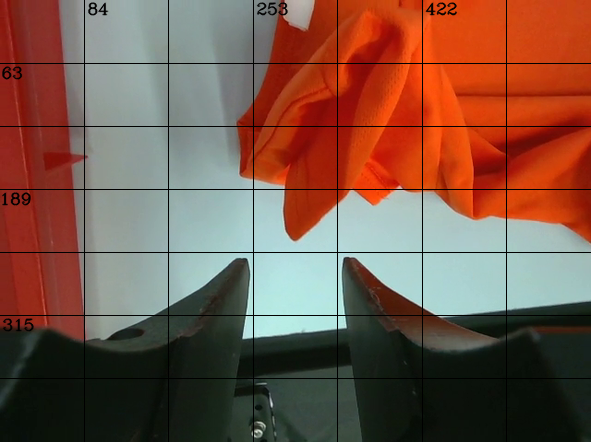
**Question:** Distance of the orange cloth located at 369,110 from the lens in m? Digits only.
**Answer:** 0.132

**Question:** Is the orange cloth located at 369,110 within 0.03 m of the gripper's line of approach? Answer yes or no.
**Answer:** No.

